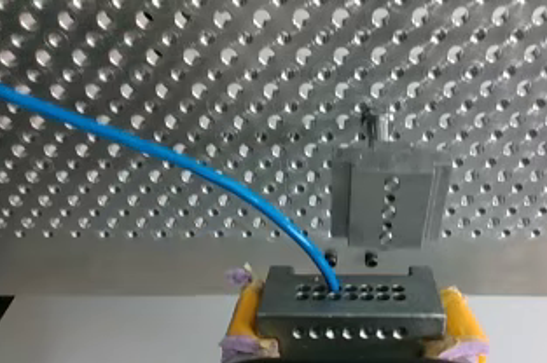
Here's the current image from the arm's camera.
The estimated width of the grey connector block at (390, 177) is 4 cm.
